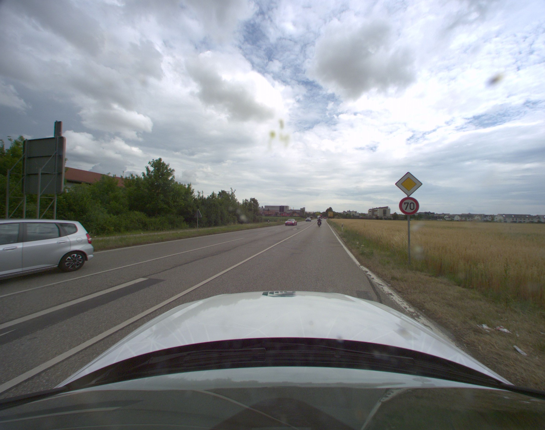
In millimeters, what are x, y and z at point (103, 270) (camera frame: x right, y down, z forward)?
(-4857, 1565, 5744)

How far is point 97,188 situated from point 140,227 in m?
5.23

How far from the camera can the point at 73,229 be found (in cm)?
661

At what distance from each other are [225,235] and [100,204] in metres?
11.9

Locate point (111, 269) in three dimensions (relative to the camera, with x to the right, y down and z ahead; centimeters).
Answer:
(-478, 159, 592)

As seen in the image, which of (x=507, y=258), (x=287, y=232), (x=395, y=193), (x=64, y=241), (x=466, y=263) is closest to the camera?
(x=507, y=258)

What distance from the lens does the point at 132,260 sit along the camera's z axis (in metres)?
7.15

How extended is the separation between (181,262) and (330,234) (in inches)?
553

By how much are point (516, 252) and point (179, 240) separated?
1448 cm

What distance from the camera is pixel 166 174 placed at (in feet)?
80.6

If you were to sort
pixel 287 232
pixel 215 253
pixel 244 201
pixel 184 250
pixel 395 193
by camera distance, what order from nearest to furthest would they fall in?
1. pixel 395 193
2. pixel 215 253
3. pixel 184 250
4. pixel 287 232
5. pixel 244 201

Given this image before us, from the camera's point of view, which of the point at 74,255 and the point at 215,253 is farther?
the point at 215,253

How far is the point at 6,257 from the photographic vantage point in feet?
15.0

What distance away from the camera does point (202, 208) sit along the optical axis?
29447mm

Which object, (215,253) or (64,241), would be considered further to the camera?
(215,253)

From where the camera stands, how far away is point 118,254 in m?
8.05

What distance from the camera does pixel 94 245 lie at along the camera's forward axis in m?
6.28

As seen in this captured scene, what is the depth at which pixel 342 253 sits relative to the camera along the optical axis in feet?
27.9

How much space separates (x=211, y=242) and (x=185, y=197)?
20.3 m

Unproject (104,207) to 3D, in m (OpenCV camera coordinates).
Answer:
(-15.24, -0.53, 18.10)

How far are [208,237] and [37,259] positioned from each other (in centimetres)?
1030

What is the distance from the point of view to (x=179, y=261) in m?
6.97

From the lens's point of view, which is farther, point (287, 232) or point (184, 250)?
point (287, 232)
